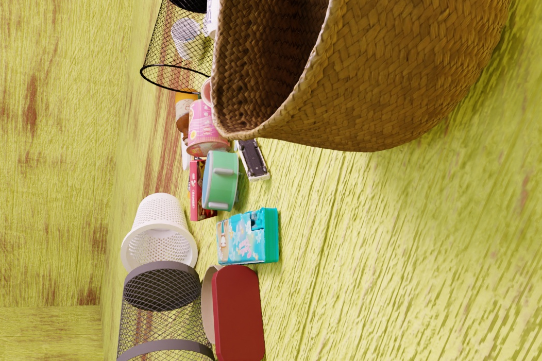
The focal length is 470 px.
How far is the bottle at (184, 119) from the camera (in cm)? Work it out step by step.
Endpoints: (188, 93), (183, 140)
True size ≈ 12.8 cm
Size in pixels = √((188 - 183)² + (140 - 93)²) = 47 px
Distance from the camera = focal length × true size / size in pixels = 470 × 12.8 / 47 = 128.0 cm
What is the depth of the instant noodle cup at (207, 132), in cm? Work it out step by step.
Endpoints: (201, 98), (201, 157)
True size ≈ 13.0 cm
Size in pixels = 157 - 98 = 59 px
Distance from the camera = focal length × true size / size in pixels = 470 × 13.0 / 59 = 103.6 cm
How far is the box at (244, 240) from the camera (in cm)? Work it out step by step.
Endpoints: (216, 236), (279, 236)
True size ≈ 11.6 cm
Size in pixels = 279 - 216 = 63 px
Distance from the camera = focal length × true size / size in pixels = 470 × 11.6 / 63 = 86.5 cm
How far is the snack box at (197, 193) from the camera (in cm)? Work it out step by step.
Endpoints: (191, 160), (204, 219)
True size ≈ 13.5 cm
Size in pixels = √((204 - 191)² + (219 - 160)²) = 60 px
Distance from the camera = focal length × true size / size in pixels = 470 × 13.5 / 60 = 105.8 cm
